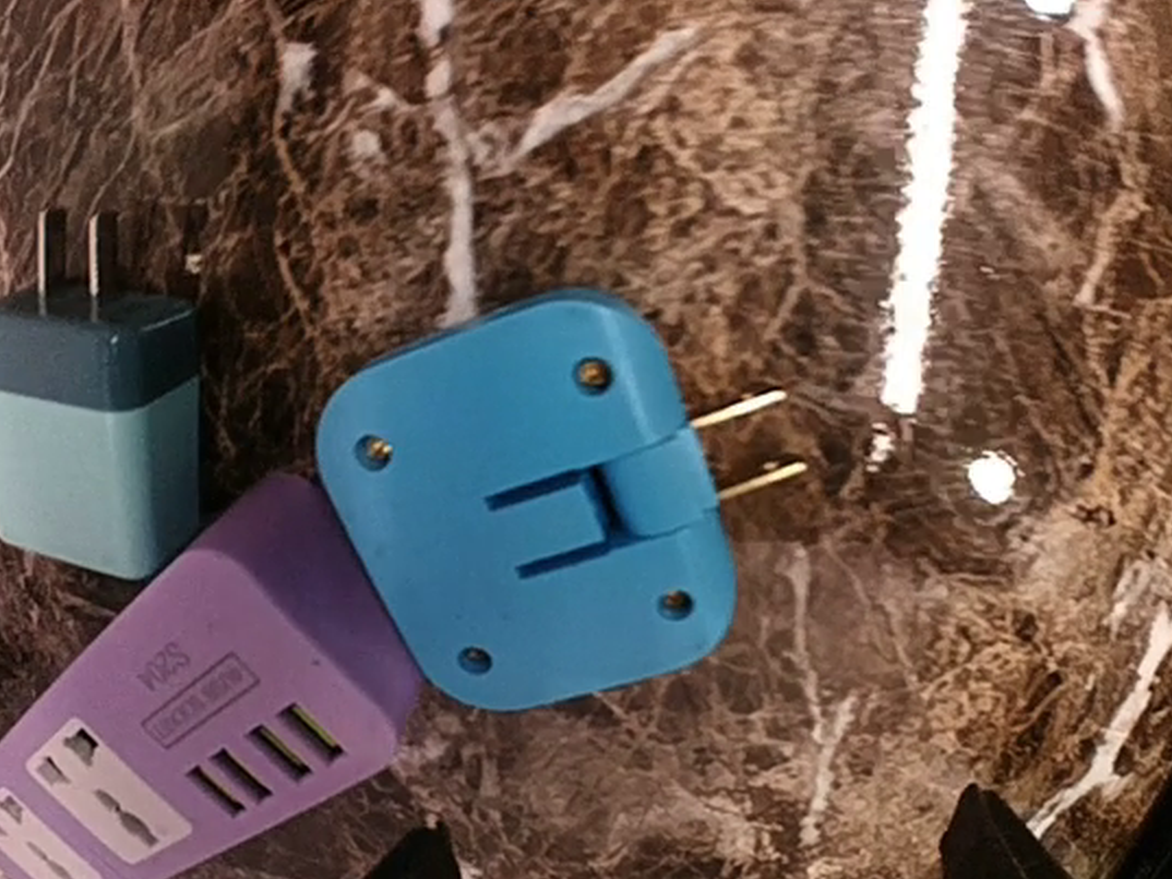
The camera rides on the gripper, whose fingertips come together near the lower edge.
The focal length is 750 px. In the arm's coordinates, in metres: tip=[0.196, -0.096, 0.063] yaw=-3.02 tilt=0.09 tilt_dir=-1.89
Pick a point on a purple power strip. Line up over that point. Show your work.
Purple power strip: pixel (254, 688)
Where the gripper would land: (654, 656)
Offset right in the image ~ -0.066 m
Offset up in the image ~ 0.014 m (measured in the arm's xy plane; from this camera angle, the point appears below the landing spot)
Image right, in the arm's axes = (cos(yaw), sin(yaw)) = (cos(-3.02), sin(-3.02)) = (-0.993, -0.121)
Image up, in the arm's axes = (-sin(yaw), cos(yaw)) = (0.121, -0.993)
Move = offset right * image right + offset up * image up = -0.066 * (-0.993, -0.121) + 0.014 * (0.121, -0.993) = (0.067, -0.006) m
New position = tip + move = (0.196, -0.096) + (0.067, -0.006) = (0.263, -0.102) m
Distance to move = sqrt(0.067**2 + (-0.006)**2) = 0.067 m
Already lined up (within 0.02 m)? 0.067 >= 0.02, so no
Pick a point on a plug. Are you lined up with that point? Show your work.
Plug: pixel (520, 485)
Where the gripper would land: (654, 656)
Offset right in the image ~ -0.020 m
Offset up in the image ~ 0.043 m
Image right, in the arm's axes = (cos(yaw), sin(yaw)) = (cos(-3.02), sin(-3.02)) = (-0.993, -0.121)
Image up, in the arm's axes = (-sin(yaw), cos(yaw)) = (0.121, -0.993)
Move = offset right * image right + offset up * image up = -0.020 * (-0.993, -0.121) + 0.043 * (0.121, -0.993) = (0.025, -0.040) m
New position = tip + move = (0.196, -0.096) + (0.025, -0.040) = (0.221, -0.136) m
Distance to move = sqrt(0.025**2 + (-0.040)**2) = 0.047 m
Lined up (within 0.02 m)? 0.047 >= 0.02, so no
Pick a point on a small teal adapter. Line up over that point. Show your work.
Small teal adapter: pixel (84, 367)
Where the gripper would land: (654, 656)
Offset right in the image ~ -0.085 m
Offset up in the image ~ 0.068 m
Image right, in the arm's axes = (cos(yaw), sin(yaw)) = (cos(-3.02), sin(-3.02)) = (-0.993, -0.121)
Image up, in the arm's axes = (-sin(yaw), cos(yaw)) = (0.121, -0.993)
Move = offset right * image right + offset up * image up = -0.085 * (-0.993, -0.121) + 0.068 * (0.121, -0.993) = (0.093, -0.057) m
New position = tip + move = (0.196, -0.096) + (0.093, -0.057) = (0.289, -0.153) m
Distance to move = sqrt(0.093**2 + (-0.057)**2) = 0.109 m
Already lined up (within 0.02 m)? 0.109 >= 0.02, so no
